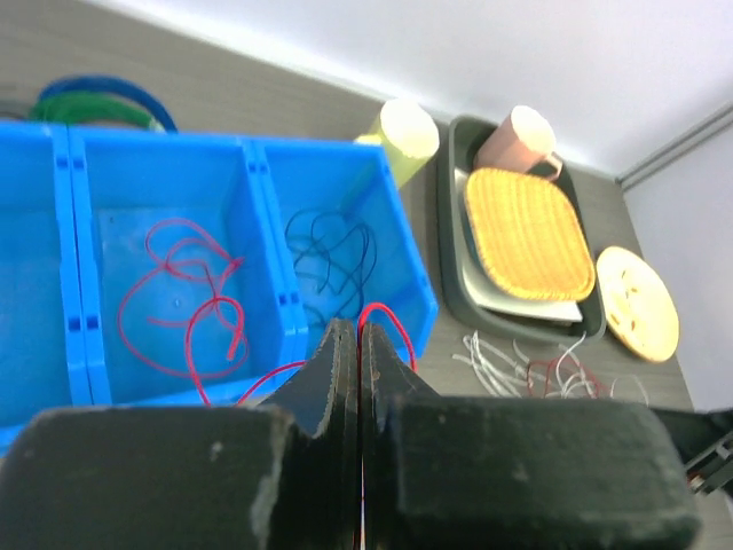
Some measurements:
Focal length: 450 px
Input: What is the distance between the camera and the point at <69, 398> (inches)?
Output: 15.0 in
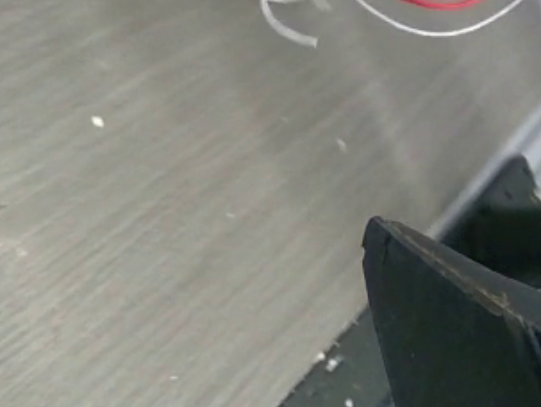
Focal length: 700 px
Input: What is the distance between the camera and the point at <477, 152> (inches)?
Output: 23.2 in
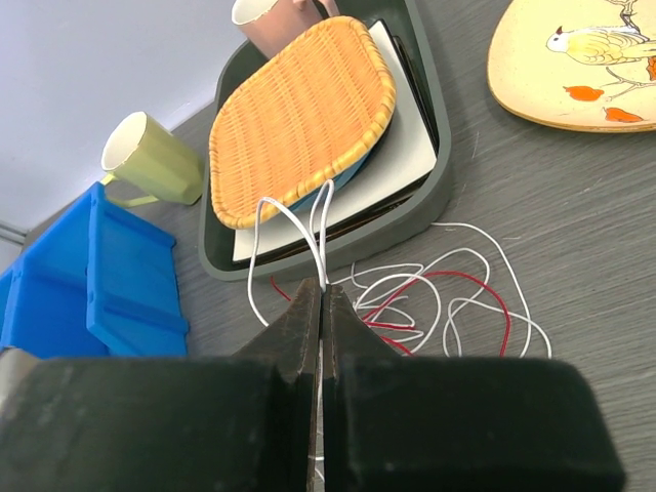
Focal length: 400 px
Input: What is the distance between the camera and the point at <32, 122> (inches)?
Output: 26.1 in
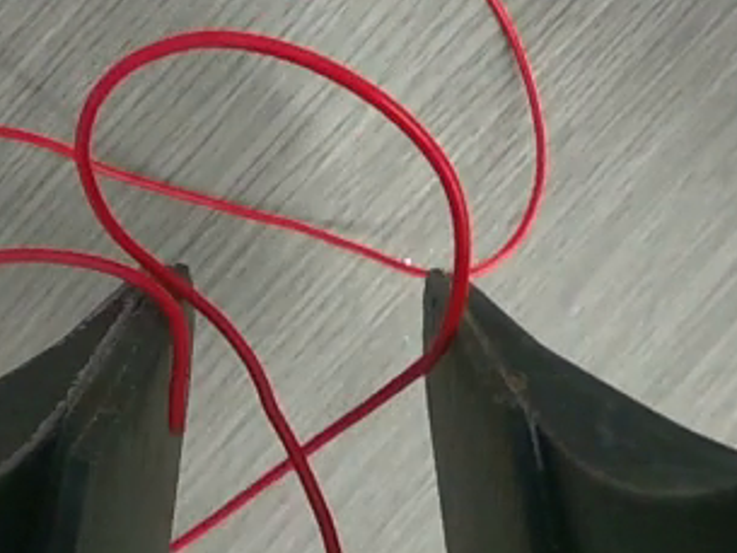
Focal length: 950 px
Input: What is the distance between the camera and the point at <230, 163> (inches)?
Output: 7.9 in
